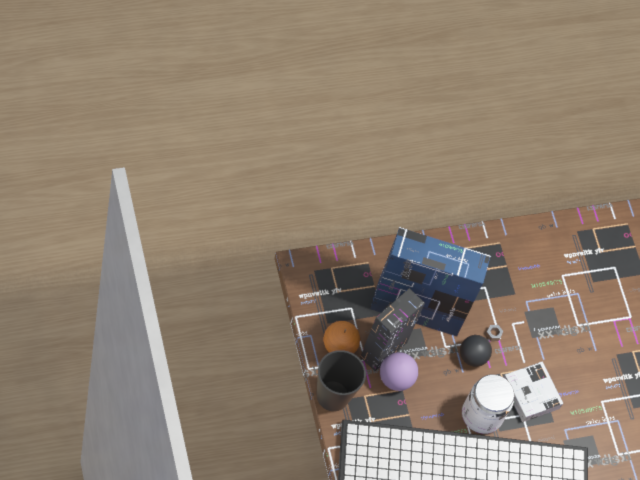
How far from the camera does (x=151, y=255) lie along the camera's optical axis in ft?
15.229

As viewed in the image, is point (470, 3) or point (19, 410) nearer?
point (19, 410)

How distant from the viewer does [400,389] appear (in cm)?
351.0

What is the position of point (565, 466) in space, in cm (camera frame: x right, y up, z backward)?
(42.5, -39.2, -350.4)

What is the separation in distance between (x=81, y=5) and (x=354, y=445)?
1.839 meters

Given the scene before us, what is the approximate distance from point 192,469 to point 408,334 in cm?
103.7

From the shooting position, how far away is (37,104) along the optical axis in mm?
4780

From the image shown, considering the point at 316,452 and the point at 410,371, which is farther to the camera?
the point at 316,452

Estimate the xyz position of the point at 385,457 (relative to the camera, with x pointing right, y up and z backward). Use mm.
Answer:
(112, -372, -3464)

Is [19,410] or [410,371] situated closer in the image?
[410,371]

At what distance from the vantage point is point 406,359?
11.488 ft

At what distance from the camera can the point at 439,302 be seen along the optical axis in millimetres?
3515

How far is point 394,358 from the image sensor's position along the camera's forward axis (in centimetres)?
350.2

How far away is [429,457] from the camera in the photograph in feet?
11.403

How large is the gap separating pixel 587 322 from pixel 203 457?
3.676 feet

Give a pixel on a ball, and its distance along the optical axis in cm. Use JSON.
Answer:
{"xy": [475, 350], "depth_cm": 354.0}

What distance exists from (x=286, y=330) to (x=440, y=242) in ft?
3.984

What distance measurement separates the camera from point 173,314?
15.032ft
